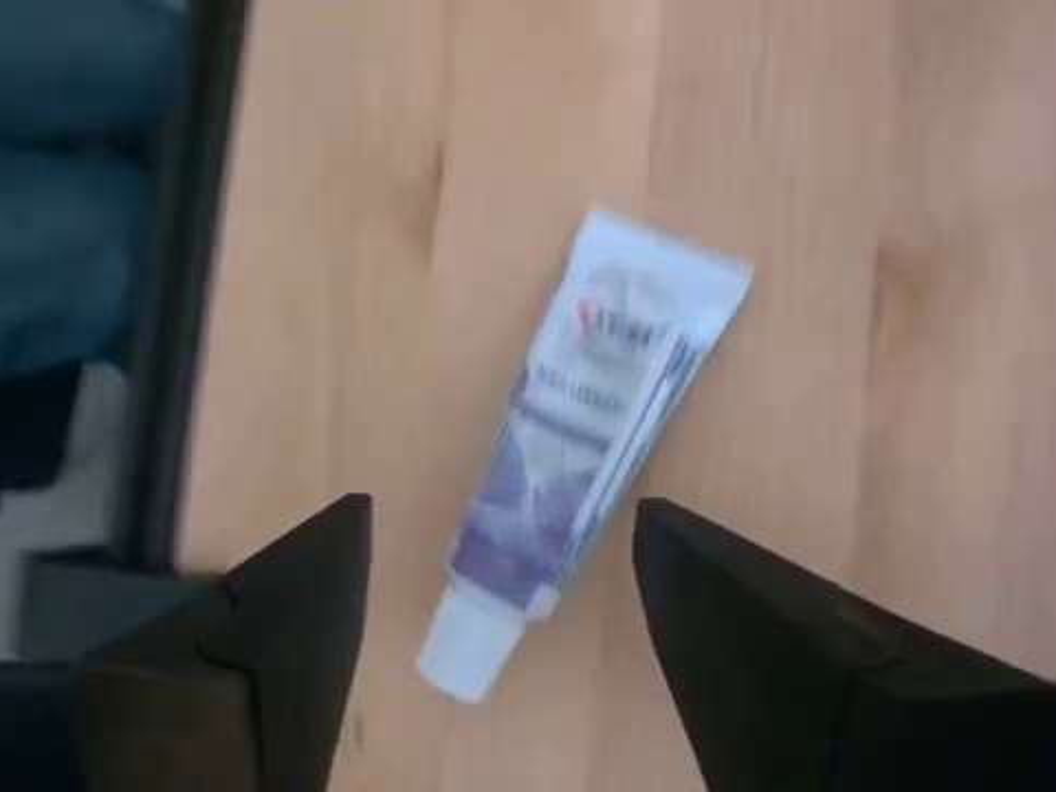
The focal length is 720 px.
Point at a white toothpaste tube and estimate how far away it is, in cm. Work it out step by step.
Location: (577, 449)
Endpoints: (479, 699), (671, 241)
Span in the image = sqrt((671 - 479)**2 + (699 - 241)**2) = 497 px
True span ~ 9.9 cm
Distance from the camera = focal length * true span / span in the image = 720 * 9.9 / 497 = 14.3 cm
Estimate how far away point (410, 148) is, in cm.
16.6
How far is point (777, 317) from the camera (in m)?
0.144
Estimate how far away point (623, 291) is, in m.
0.147
